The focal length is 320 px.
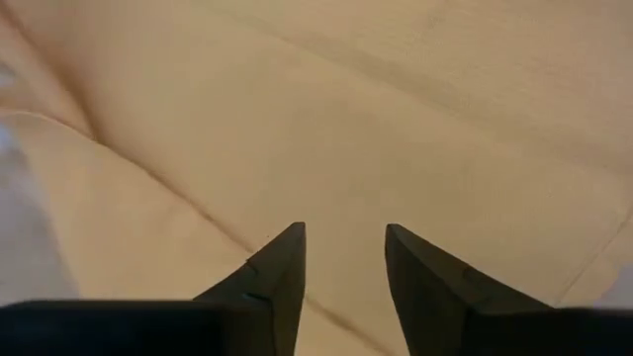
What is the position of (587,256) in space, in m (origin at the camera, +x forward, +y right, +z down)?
(0.147, 0.125, 0.035)

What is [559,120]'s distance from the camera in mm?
149

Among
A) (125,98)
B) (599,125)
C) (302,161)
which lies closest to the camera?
(599,125)

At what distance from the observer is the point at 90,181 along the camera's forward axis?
0.852ft

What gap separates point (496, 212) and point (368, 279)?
0.08 meters

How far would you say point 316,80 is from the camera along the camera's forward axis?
19.1 cm

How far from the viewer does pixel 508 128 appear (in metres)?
0.16

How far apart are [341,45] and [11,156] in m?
0.32

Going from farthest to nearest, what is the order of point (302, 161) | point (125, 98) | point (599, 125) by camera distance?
point (125, 98), point (302, 161), point (599, 125)

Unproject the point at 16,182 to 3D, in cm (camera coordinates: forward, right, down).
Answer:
(29.1, -27.6, 0.2)

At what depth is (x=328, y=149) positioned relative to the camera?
0.19 metres

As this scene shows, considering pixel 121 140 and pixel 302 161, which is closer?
pixel 302 161

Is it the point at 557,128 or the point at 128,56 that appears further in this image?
the point at 128,56

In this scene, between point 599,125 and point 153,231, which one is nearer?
point 599,125

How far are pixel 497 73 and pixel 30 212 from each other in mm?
381

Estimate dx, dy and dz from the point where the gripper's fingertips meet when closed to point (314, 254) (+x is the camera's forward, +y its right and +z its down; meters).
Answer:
(0.087, -0.013, 0.027)

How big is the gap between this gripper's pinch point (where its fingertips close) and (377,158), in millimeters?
81

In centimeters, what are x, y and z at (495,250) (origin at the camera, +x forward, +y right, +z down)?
(16.1, 9.0, 3.5)

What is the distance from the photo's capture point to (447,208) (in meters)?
0.17

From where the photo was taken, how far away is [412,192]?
0.17 meters

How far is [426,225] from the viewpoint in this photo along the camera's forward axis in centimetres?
17.3

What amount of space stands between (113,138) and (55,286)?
5.83 inches

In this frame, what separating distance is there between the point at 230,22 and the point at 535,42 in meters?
0.17

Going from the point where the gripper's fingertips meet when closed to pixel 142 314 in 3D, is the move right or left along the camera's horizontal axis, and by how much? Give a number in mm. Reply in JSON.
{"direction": "left", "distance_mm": 30}

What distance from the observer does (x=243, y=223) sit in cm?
21.2

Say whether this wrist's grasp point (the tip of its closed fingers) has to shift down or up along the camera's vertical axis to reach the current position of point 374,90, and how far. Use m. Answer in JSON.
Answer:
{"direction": "up", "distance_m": 0.069}

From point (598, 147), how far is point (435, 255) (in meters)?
0.12
